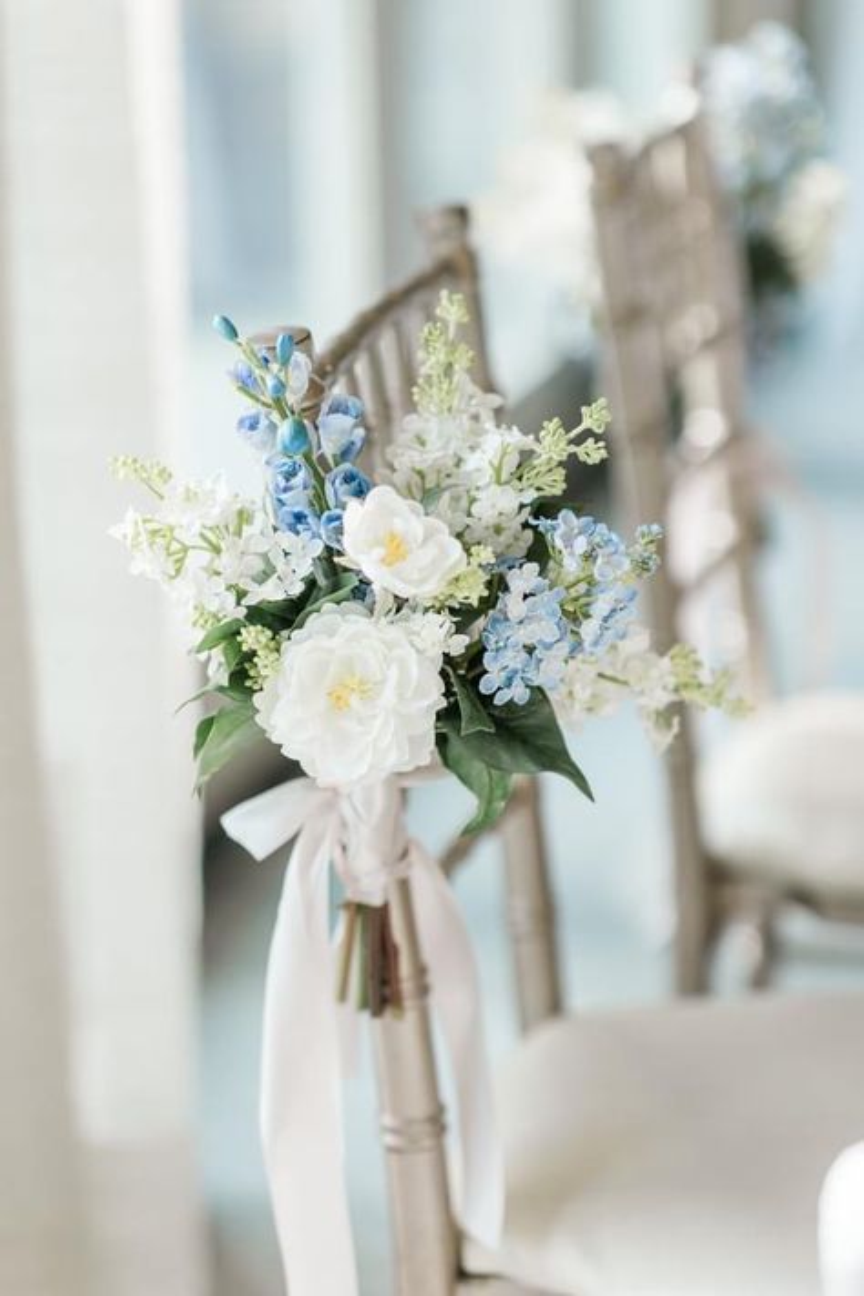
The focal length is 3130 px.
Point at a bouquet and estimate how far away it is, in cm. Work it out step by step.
Position in the image: (405, 589)
Edge pixels: (115, 469), (733, 704)
Apparent size = √((733 - 115)² + (704 - 469)²) = 661 px
Actual size ≈ 28.5 cm
Depth = focal length × actual size / apparent size = 3130 × 28.5 / 661 = 135.0 cm
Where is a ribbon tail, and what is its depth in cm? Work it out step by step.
Position in the image: (462, 1047)
Edge pixels: (414, 843), (491, 1247)
Apparent size = √((491 - 414)² + (1247 - 843)²) = 411 px
Actual size ≈ 20.3 cm
Depth = focal length × actual size / apparent size = 3130 × 20.3 / 411 = 154.6 cm
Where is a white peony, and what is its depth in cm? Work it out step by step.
Position in the image: (352, 699)
Edge pixels: (274, 675), (434, 724)
Apparent size = √((434 - 274)² + (724 - 675)²) = 167 px
Actual size ≈ 7.1 cm
Depth = focal length × actual size / apparent size = 3130 × 7.1 / 167 = 133.1 cm
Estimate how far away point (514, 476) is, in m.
1.371
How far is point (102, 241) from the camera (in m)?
1.745
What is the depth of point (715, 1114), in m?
1.645
